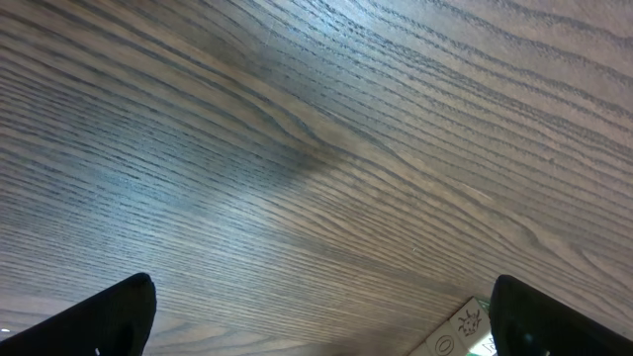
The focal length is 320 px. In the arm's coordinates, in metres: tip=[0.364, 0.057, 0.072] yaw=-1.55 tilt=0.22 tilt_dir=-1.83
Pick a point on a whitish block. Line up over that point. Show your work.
Whitish block: at (471, 319)
Where the gripper would land: (283, 167)
Offset right in the picture ≈ 0.142 m
Offset up in the picture ≈ -0.145 m
Picture right, in the arm's axes = (cos(yaw), sin(yaw)) = (cos(-1.55), sin(-1.55)) = (0.021, -1.000)
Picture up, in the arm's axes = (-sin(yaw), cos(yaw)) = (1.000, 0.021)
Move = offset right × picture right + offset up × picture up = 0.142 × (0.021, -1.000) + (-0.145) × (1.000, 0.021) = (-0.142, -0.145) m
New position = tip + move = (0.364, 0.057) + (-0.142, -0.145) = (0.222, -0.088) m
Distance to move = √((-0.142)² + (-0.145)²) = 0.203 m
Already lined up (within 0.02 m)? 0.203 ≥ 0.02, so no
